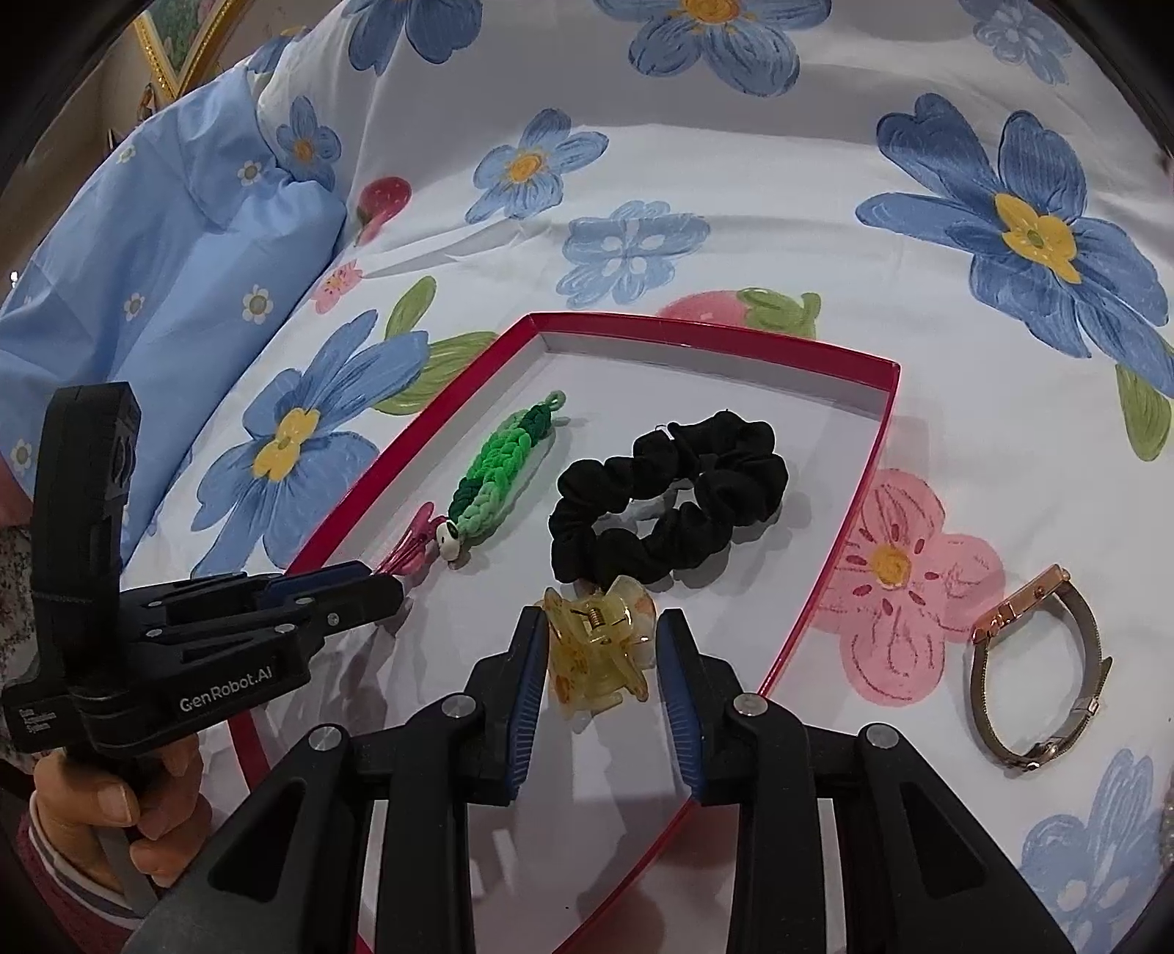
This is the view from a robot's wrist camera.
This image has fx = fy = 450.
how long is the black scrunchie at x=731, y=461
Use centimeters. 8.5 cm end to end.
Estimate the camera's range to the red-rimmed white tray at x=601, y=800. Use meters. Estimated at 0.115 m.
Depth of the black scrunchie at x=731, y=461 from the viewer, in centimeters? It's about 14.6 cm away.
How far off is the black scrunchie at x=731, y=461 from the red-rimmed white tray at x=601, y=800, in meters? Roughly 0.116 m in a straight line.
